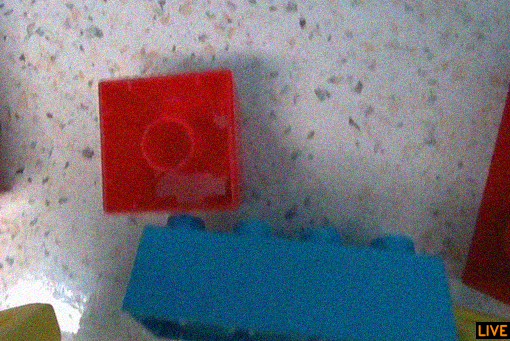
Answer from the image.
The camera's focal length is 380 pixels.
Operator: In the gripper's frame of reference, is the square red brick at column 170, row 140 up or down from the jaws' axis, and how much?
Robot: up: 41 mm
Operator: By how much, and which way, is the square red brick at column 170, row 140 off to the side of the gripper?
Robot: left: 15 mm
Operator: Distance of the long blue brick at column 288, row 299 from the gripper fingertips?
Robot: about 26 mm
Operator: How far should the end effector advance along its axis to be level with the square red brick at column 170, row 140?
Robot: about 19 mm
